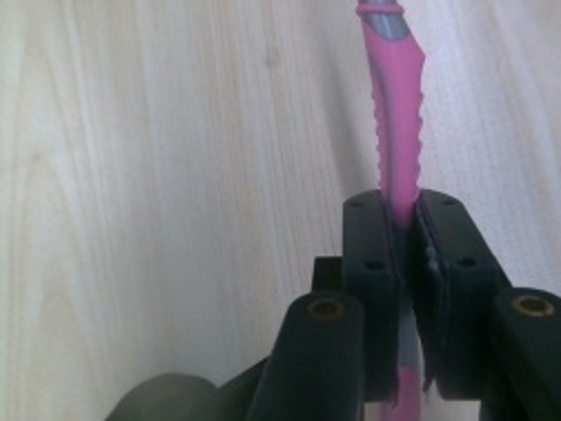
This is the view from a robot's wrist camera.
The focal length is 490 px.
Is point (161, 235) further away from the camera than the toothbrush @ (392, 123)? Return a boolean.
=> true
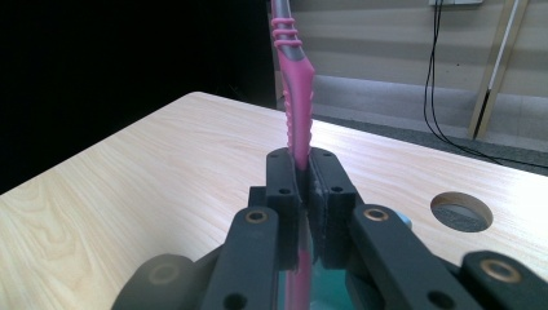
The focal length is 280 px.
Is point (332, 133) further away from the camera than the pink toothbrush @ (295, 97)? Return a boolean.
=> true
